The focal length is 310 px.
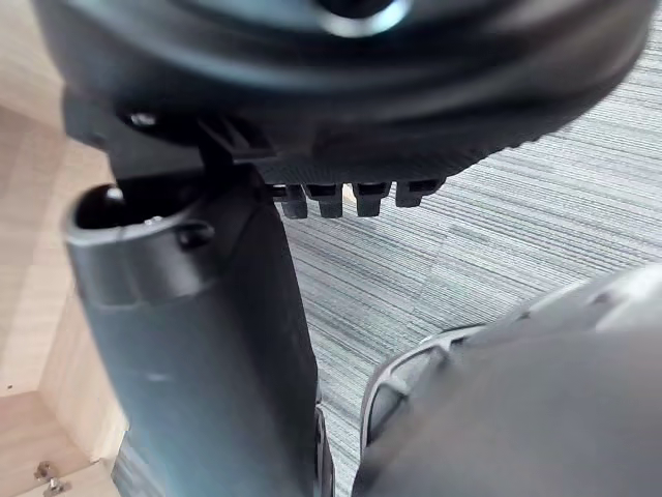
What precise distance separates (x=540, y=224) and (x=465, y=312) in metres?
0.199

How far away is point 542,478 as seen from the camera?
0.106 metres

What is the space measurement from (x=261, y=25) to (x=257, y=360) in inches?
2.10

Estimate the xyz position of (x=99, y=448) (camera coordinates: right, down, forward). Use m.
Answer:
(-0.659, 0.540, 0.854)

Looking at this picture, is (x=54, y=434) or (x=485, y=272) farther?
(x=54, y=434)

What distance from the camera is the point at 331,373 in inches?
26.17

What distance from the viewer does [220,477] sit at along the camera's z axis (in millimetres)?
62

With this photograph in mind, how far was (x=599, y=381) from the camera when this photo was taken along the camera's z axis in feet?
0.413

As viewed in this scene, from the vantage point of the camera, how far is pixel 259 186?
0.062 meters

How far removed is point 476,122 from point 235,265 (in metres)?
0.049

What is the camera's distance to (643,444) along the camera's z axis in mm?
101

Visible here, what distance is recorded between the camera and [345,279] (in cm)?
67.3

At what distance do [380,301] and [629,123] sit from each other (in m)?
0.520

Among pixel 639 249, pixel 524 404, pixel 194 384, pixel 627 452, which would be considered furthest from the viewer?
pixel 639 249

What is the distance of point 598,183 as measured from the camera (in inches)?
20.37

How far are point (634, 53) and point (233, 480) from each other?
10.7 cm

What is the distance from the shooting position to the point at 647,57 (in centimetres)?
50.7

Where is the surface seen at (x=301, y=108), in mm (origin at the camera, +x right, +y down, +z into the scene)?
(-6, -23, 49)

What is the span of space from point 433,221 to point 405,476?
535 mm

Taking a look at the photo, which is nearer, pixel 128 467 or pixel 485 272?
pixel 485 272

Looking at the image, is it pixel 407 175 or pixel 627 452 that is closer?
pixel 407 175

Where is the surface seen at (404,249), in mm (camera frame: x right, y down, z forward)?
(135, -8, 630)

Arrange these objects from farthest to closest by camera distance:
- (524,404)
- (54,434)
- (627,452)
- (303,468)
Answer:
(54,434)
(524,404)
(627,452)
(303,468)
